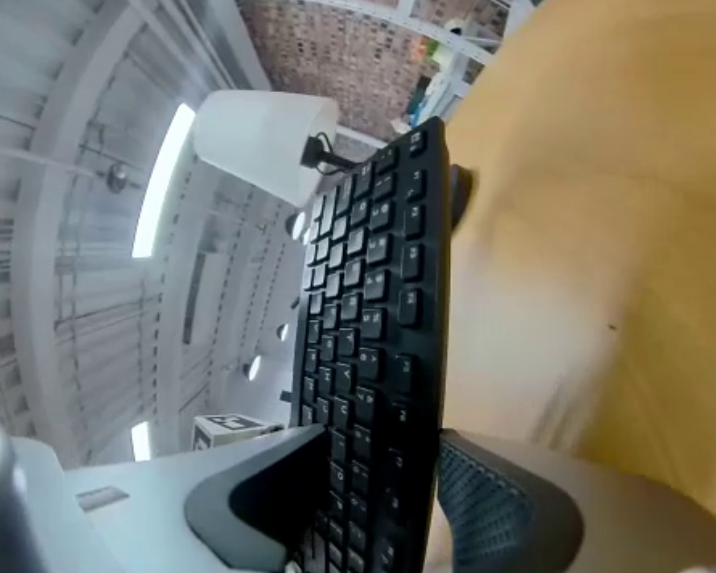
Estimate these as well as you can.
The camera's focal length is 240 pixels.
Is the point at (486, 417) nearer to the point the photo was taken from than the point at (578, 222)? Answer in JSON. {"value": false}
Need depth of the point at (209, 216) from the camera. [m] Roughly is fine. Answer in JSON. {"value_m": 3.18}
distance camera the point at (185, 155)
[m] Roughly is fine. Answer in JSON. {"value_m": 2.36}
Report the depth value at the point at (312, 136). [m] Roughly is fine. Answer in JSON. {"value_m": 0.30}
